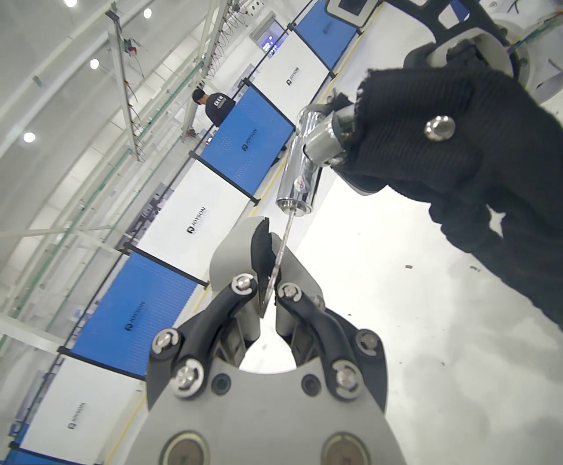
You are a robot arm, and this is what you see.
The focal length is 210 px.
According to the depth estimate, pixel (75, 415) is 2.24 m from the camera.
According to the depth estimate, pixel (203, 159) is 2.89 m from the camera.
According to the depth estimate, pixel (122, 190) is 4.63 m from the camera.
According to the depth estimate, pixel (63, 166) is 3.80 m from the camera.
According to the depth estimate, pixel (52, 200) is 3.89 m from the camera.
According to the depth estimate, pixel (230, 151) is 3.05 m from the camera.
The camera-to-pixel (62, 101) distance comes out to 3.39 m.
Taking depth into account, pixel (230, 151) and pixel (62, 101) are 3.34 m apart.
